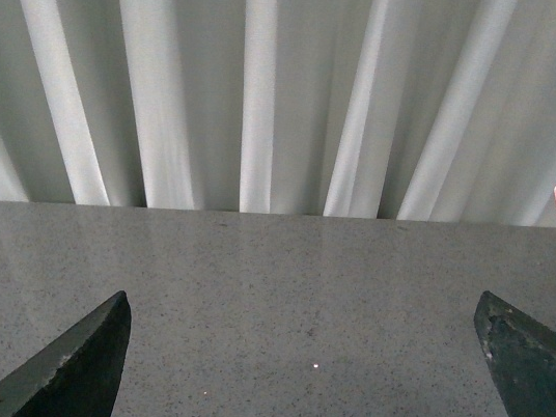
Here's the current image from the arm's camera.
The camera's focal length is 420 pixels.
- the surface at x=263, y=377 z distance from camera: 40.3cm
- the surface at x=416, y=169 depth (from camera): 64.1cm
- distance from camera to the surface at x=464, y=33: 53.7cm
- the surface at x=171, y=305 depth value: 48.3cm
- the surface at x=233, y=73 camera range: 58.2cm
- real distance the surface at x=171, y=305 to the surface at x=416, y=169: 41.0cm
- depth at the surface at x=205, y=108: 60.7cm
